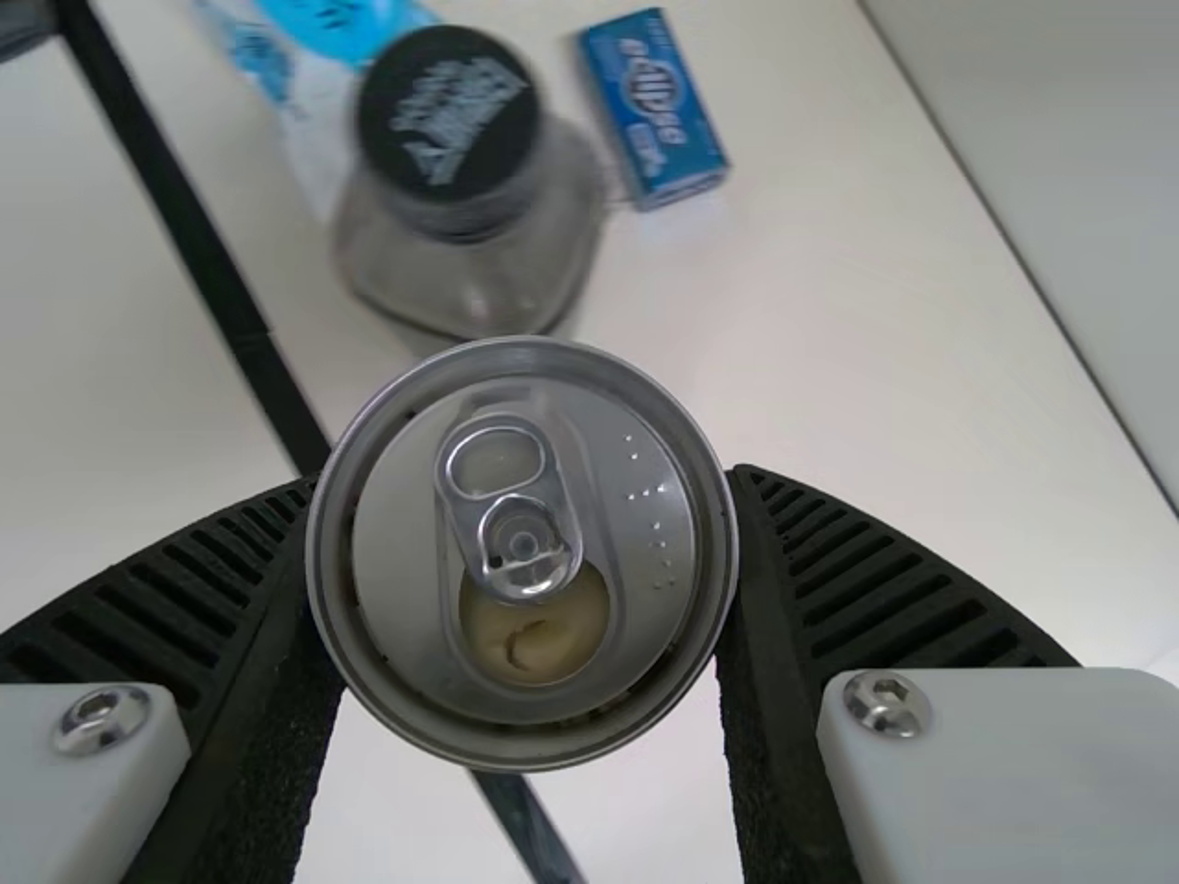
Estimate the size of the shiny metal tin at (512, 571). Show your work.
Actual size ≈ 5.5 cm
Edge pixels: (424, 748), (618, 361)
Size in pixels = √((618 − 424)² + (748 − 361)²) = 433 px
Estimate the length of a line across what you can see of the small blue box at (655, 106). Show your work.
Actual size ≈ 3.9 cm
Edge pixels: (608, 123), (694, 92)
Size in pixels = √((694 − 608)² + (123 − 92)²) = 91 px
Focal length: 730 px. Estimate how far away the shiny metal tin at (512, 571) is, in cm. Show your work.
Depth = focal length × actual size / size in pixels = 730 × 5.5 / 433 = 9.3 cm
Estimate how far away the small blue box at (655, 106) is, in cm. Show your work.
Depth = focal length × actual size / size in pixels = 730 × 3.9 / 91 = 31.3 cm
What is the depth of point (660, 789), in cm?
29.5
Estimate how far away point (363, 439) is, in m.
0.095
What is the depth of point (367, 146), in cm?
14.0
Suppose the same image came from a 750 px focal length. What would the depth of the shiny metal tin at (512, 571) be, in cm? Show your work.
Depth = focal length × actual size / size in pixels = 750 × 5.5 / 433 = 9.5 cm
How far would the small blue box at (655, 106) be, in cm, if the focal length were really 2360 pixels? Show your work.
Depth = focal length × actual size / size in pixels = 2360 × 3.9 / 91 = 101.1 cm
